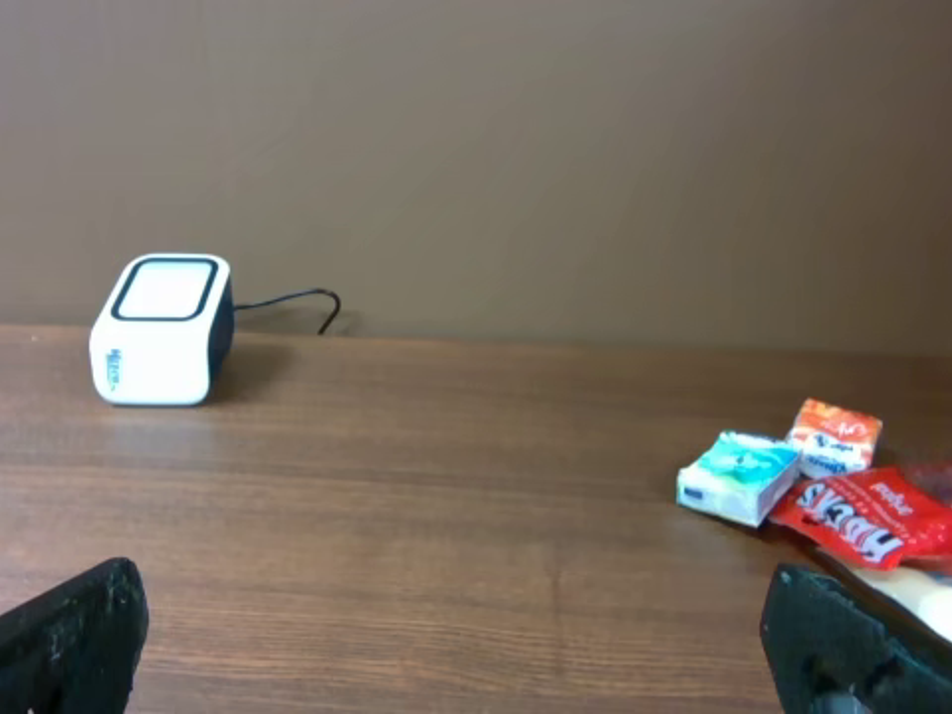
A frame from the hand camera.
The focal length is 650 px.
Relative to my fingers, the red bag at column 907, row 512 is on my right.
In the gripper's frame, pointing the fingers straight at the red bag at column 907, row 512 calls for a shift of 9.4 in right and 5.7 in down.
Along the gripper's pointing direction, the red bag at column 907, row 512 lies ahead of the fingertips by 8.0 in.
